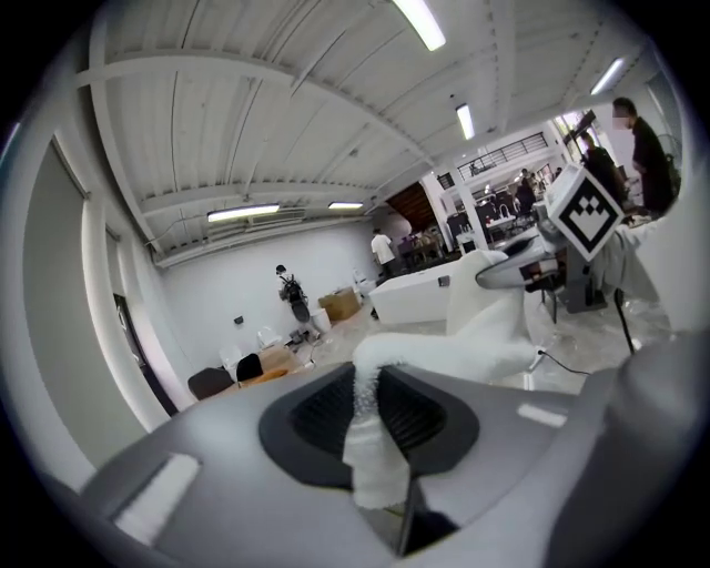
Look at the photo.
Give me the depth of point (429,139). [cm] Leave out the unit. 258.4
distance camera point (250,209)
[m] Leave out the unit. 2.195
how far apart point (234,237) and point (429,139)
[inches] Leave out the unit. 171.4
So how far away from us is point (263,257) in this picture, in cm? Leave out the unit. 352.0
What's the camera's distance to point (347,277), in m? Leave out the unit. 5.154
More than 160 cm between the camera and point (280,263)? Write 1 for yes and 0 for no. 1
